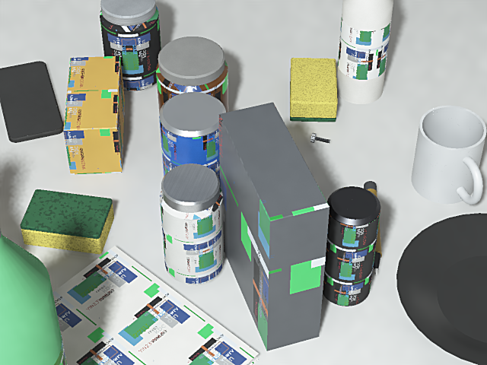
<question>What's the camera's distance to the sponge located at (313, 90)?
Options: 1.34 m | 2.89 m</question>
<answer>1.34 m</answer>
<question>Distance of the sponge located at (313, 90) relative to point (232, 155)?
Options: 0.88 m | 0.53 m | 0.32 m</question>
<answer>0.32 m</answer>
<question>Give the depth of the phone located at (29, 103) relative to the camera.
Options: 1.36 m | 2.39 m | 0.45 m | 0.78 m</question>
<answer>1.36 m</answer>
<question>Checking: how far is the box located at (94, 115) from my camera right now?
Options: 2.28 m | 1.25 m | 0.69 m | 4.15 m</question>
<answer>1.25 m</answer>
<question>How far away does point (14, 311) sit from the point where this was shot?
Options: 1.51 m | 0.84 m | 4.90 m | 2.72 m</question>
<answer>0.84 m</answer>
